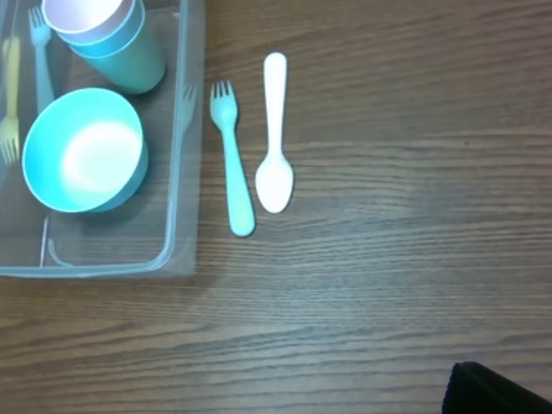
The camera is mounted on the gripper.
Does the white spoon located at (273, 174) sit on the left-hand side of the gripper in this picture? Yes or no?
No

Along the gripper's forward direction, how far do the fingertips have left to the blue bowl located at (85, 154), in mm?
378

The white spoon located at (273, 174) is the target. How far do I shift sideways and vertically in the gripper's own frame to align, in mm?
right 52 and down 72

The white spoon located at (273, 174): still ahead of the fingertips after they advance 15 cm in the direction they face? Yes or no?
Yes

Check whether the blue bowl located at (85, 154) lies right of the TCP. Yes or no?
No

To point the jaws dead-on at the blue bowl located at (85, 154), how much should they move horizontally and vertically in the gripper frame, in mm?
left 127 and down 67

